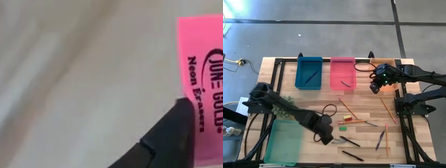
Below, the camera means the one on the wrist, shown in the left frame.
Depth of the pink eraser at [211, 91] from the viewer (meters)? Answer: Roughly 0.095m from the viewpoint.
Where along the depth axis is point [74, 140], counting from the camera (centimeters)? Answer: Roughly 19.9cm from the viewpoint.
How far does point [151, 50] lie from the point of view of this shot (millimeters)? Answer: That's 188mm.
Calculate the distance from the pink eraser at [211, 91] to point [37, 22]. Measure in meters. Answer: The distance is about 0.115m.
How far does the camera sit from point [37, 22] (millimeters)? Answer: I'd say 183mm.
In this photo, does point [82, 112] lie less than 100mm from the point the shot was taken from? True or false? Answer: false
